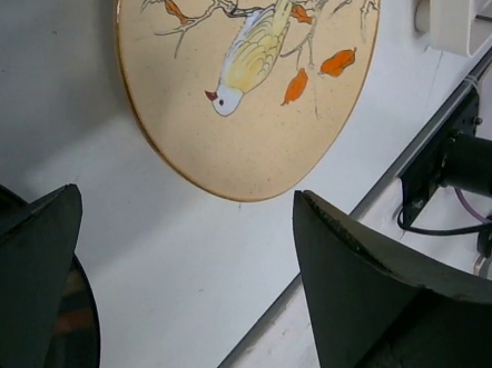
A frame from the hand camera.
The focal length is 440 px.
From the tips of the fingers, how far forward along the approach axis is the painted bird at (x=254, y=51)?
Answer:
About 113 millimetres
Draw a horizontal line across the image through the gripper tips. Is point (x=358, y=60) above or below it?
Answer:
Above
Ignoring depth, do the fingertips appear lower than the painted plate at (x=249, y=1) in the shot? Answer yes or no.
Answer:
Yes
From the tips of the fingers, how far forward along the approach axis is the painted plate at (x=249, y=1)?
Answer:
About 123 millimetres
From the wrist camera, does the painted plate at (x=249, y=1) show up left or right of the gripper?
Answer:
Right
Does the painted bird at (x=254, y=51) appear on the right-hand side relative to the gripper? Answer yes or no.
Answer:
Yes
